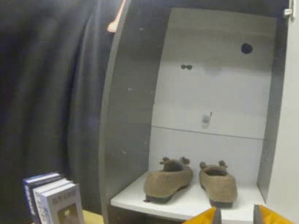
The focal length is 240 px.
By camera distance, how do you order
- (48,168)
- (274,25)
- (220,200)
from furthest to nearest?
1. (48,168)
2. (274,25)
3. (220,200)

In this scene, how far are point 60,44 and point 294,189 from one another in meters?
1.146

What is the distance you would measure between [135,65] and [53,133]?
2.241 feet

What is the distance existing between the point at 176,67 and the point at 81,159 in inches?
27.25

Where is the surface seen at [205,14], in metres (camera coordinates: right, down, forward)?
(0.166, -0.384, 0.745)

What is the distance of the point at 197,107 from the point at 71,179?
78.5cm

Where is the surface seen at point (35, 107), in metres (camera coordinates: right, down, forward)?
(-0.541, -0.026, 1.028)

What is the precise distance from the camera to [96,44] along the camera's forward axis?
45.31 inches

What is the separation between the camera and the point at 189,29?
29.88 inches

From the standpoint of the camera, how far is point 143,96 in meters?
0.683

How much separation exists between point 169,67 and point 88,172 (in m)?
0.697

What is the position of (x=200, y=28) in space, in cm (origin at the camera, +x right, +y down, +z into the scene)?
(15.5, -32.2, 74.7)

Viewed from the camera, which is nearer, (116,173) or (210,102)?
(116,173)

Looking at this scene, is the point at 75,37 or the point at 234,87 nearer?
the point at 234,87

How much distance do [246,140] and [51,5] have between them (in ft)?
3.617

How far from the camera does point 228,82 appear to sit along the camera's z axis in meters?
0.712

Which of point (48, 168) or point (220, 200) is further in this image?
point (48, 168)

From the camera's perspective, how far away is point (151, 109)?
0.759m

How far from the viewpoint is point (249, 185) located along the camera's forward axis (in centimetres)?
63.1

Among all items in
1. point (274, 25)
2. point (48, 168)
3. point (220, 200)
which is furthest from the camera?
point (48, 168)

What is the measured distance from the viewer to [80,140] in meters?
1.120

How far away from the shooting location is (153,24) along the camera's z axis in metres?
0.657

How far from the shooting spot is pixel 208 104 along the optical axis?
0.726m
